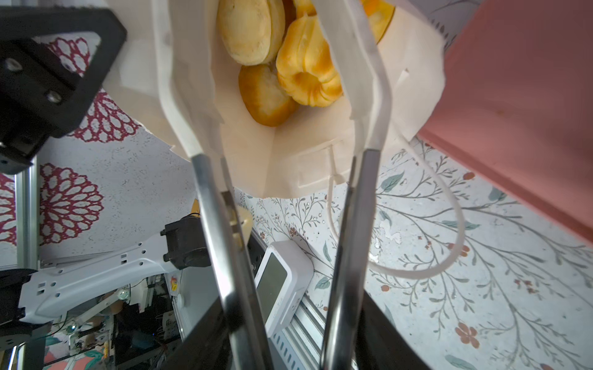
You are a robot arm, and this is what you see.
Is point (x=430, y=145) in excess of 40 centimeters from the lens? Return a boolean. false
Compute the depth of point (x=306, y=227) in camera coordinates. The camera is 34.8 centimeters from point (x=306, y=227).
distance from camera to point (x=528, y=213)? Maybe 17.1 centimeters.
